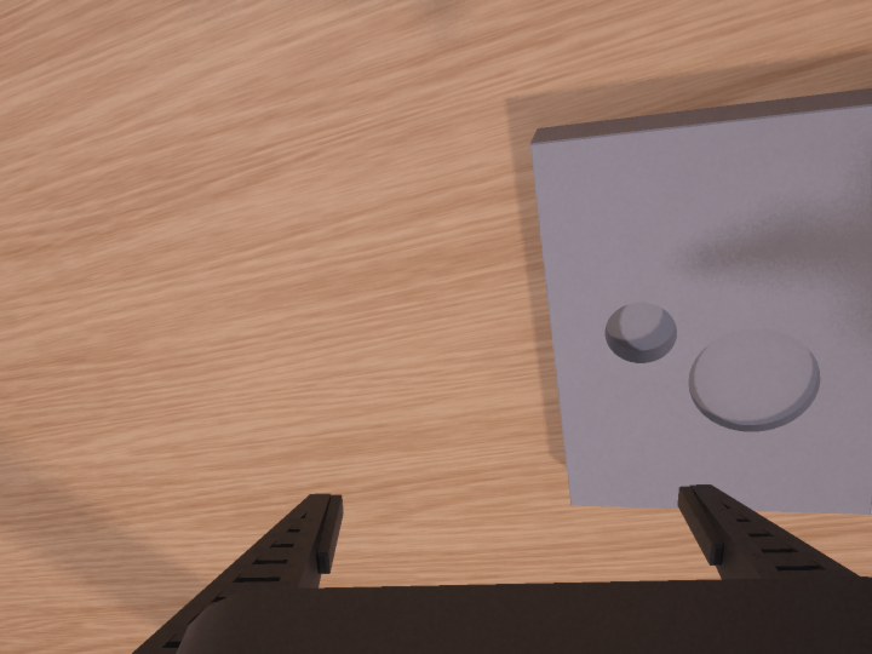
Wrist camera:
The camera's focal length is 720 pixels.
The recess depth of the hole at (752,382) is 0.4 cm.
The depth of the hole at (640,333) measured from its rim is 0.9 cm.
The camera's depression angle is 58°.
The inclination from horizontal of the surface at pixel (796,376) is 0°.
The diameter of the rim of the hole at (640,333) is 2.3 cm.
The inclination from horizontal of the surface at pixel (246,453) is 0°.
